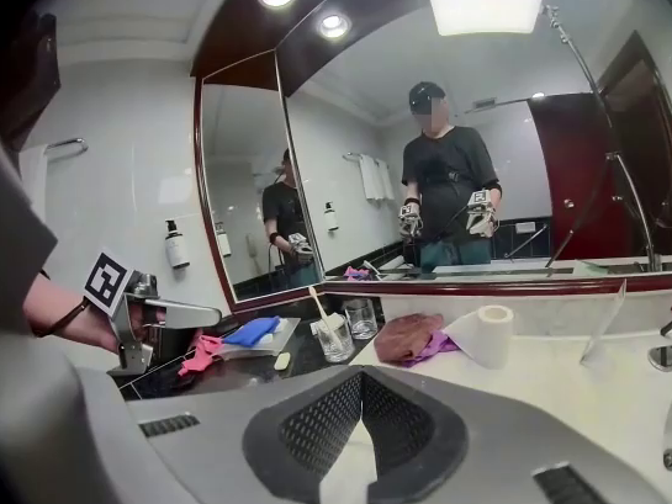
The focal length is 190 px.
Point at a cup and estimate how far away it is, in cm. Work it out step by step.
Location: (333, 355)
Edges: (321, 343), (350, 336)
Size in the image = √((350 − 321)² + (343 − 336)²) = 30 px
True size ≈ 7.0 cm
Depth = focal length × true size ÷ size in the image = 190 × 7.0 ÷ 30 = 44.3 cm
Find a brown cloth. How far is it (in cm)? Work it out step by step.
Location: (405, 337)
Edges: (376, 349), (442, 323)
Size in the image = √((442 − 376)² + (349 − 323)²) = 71 px
True size ≈ 16.2 cm
Depth = focal length × true size ÷ size in the image = 190 × 16.2 ÷ 71 = 43.4 cm
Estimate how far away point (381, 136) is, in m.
1.694
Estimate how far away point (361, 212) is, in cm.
136.5
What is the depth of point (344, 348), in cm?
42.3
